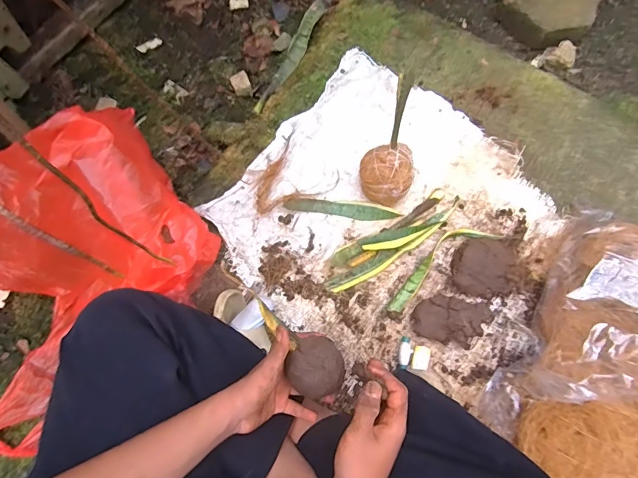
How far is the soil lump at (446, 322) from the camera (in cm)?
72.1
